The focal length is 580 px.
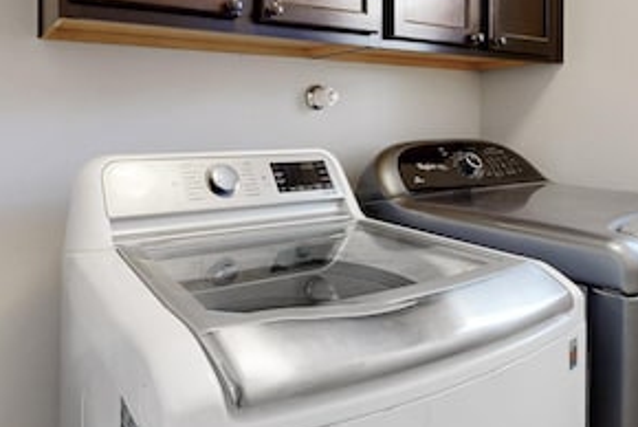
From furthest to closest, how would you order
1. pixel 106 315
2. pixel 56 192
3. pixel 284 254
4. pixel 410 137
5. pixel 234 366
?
1. pixel 410 137
2. pixel 56 192
3. pixel 284 254
4. pixel 106 315
5. pixel 234 366

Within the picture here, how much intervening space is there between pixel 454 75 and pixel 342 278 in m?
1.25

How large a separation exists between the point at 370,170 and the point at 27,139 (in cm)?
89

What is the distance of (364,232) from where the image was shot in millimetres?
1400

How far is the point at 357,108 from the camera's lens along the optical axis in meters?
1.93

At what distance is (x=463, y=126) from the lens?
2205 mm

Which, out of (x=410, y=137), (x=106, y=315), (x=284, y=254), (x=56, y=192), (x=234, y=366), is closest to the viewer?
(x=234, y=366)

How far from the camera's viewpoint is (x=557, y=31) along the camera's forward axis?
6.03 feet

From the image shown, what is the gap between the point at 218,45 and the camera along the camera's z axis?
1558 mm

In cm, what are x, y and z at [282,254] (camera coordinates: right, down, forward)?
(-7, 8, 128)

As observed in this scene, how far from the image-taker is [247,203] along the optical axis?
1394 millimetres

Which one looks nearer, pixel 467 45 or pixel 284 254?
pixel 284 254

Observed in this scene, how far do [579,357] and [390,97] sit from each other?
3.90 ft

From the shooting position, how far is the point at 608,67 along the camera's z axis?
68.3 inches

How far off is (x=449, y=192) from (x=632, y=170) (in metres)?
0.58

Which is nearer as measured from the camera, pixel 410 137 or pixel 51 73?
pixel 51 73

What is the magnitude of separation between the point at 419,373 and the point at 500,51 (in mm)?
1234

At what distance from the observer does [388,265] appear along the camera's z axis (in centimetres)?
116

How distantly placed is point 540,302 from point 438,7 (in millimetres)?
962

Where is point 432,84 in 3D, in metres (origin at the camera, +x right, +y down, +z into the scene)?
(0.43, -0.48, 2.08)

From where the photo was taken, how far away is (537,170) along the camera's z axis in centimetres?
198

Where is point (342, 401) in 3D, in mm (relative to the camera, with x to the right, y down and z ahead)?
(33, 220, 752)

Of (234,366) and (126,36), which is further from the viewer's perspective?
(126,36)
